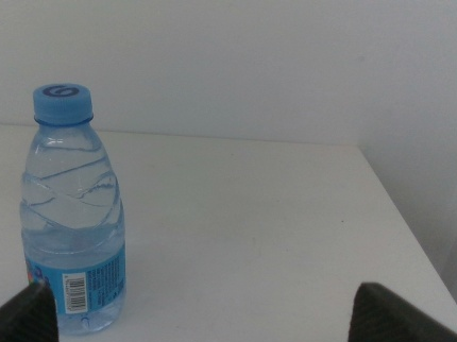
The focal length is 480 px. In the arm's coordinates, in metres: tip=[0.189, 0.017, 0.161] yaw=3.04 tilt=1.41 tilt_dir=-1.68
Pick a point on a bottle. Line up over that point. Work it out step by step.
Bottle: at (70, 203)
Going straight down, the gripper lands: below the picture
Error right in the picture ≈ -0.066 m
Error up in the picture ≈ 0.156 m
Picture right, in the arm's axes = (cos(yaw), sin(yaw)) = (cos(3.04), sin(3.04)) = (-0.995, 0.101)
Picture up, in the arm's axes = (-sin(yaw), cos(yaw)) = (-0.101, -0.995)
Move = error right * picture right + error up * picture up = -0.066 * (-0.995, 0.101) + 0.156 * (-0.101, -0.995) = (0.050, -0.162) m
Goal = tip + move = (0.189, 0.017) + (0.050, -0.162) = (0.239, -0.145) m
Distance to move = sqrt(0.050^2 + (-0.162)^2) = 0.170 m
Already lined up (within 0.02 m)? 0.170 >= 0.02, so no
